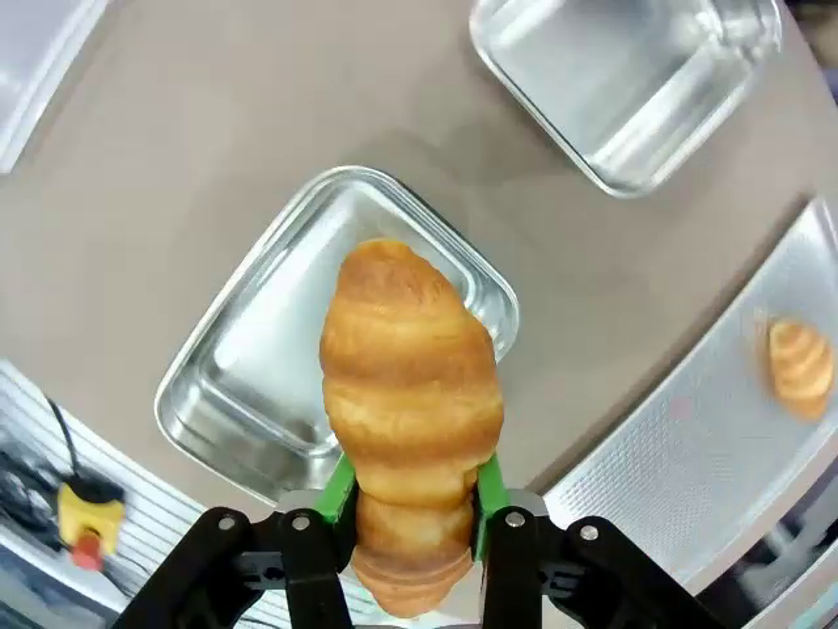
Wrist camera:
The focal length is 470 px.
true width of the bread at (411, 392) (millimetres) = 43
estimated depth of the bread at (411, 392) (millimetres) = 112
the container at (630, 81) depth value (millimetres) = 240
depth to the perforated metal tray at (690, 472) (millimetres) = 380
